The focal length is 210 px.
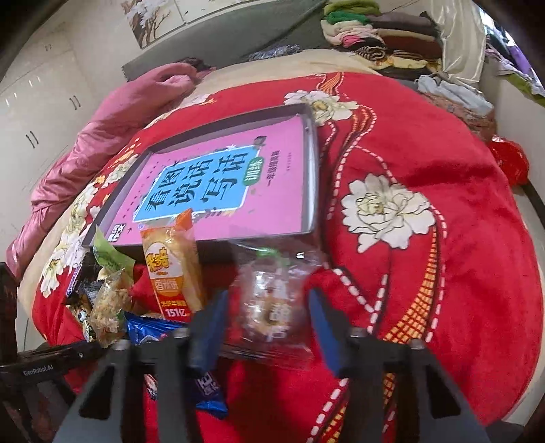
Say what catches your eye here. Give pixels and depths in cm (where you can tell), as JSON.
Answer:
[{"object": "orange packet", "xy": [173, 269], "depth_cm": 11.5}, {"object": "pink book", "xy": [272, 190], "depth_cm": 19.5}, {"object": "red floral blanket", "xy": [425, 153], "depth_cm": 16.4}, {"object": "pink quilt", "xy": [112, 129], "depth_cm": 55.1}, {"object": "clear-wrapped pastry", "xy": [268, 303]}, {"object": "red plastic bag", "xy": [511, 159]}]

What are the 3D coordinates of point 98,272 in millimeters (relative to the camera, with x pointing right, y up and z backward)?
(-211, -42, -191)

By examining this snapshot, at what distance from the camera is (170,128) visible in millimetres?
435

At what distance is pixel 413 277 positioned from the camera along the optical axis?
115mm

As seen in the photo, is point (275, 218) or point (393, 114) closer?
point (275, 218)

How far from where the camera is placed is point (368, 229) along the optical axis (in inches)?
6.10

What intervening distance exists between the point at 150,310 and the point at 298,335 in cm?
12.9

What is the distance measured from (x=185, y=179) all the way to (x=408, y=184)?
0.872 feet

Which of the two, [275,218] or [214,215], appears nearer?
[275,218]

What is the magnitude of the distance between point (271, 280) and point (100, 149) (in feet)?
2.726

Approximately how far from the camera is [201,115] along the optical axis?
1.402ft

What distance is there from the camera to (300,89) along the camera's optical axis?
384 mm

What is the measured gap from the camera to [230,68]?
1.189 meters

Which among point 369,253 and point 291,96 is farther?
point 291,96

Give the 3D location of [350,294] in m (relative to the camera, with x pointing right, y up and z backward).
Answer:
(0.048, -0.034, -0.117)

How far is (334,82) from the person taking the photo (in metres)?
0.393

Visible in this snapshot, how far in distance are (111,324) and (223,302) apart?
11.2cm

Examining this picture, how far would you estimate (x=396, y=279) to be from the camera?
0.390 ft
